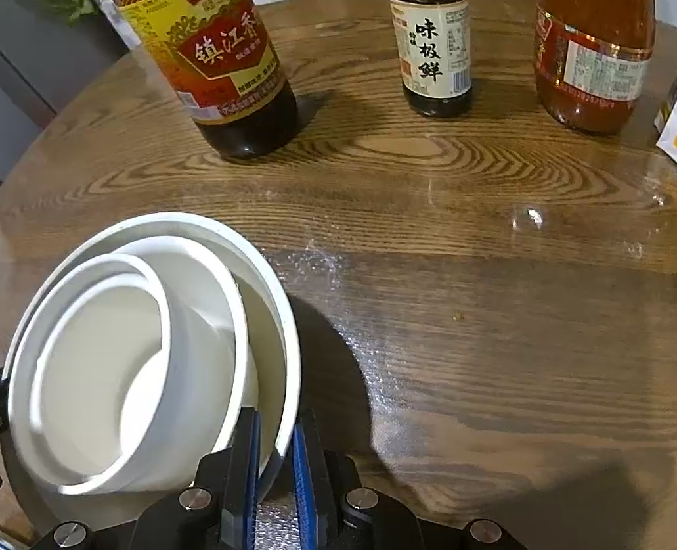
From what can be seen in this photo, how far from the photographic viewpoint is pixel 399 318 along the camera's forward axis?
0.178m

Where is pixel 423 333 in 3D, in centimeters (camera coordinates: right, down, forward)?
(3.7, 2.5, 17.3)

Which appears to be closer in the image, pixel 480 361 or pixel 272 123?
pixel 480 361

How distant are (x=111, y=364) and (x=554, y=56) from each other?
10.87 inches

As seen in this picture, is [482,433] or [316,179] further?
[316,179]

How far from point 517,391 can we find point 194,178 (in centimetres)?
22.6

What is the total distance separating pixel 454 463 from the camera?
144 millimetres

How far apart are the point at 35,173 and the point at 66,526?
403mm

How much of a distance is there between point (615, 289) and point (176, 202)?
25.7cm

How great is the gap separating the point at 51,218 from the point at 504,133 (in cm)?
34.3

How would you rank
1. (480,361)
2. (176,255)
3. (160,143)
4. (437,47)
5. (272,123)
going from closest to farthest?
1. (176,255)
2. (480,361)
3. (437,47)
4. (272,123)
5. (160,143)

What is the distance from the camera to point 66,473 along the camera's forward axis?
107 mm

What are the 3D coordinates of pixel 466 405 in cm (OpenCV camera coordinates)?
(5.4, 5.2, 15.5)

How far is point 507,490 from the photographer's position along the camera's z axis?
0.441 ft

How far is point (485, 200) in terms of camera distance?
0.658ft

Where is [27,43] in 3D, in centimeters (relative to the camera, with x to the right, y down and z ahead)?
(-77.8, -65.8, 70.7)

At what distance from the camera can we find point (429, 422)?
0.505 feet

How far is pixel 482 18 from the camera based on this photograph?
0.958 ft

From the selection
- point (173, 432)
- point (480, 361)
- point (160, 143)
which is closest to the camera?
point (173, 432)

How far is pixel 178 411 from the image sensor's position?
101 millimetres

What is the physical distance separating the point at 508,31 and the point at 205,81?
0.256m

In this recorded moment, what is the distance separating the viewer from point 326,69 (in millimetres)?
282

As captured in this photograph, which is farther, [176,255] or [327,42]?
[327,42]
